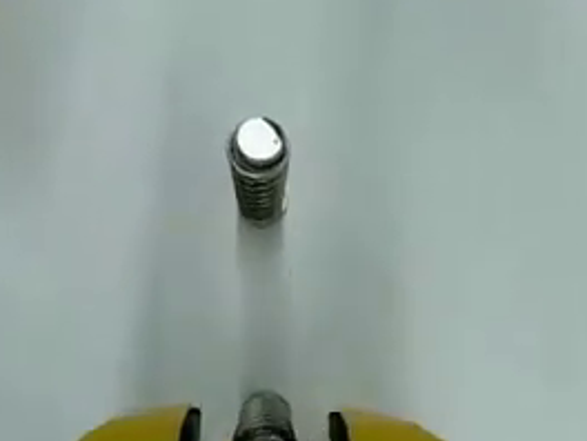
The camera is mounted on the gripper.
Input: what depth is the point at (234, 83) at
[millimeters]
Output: Estimated at 178 millimeters.
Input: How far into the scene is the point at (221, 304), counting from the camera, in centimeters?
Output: Depth: 15.8 centimeters.
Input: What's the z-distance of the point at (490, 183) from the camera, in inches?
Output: It's about 6.9 inches away.
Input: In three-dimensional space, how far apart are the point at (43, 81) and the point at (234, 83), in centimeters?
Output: About 8.4 centimeters, straight-line.
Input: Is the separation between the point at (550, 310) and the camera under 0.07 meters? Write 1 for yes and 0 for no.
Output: 0
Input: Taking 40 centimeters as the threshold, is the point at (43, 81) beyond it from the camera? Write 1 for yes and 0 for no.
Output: 0
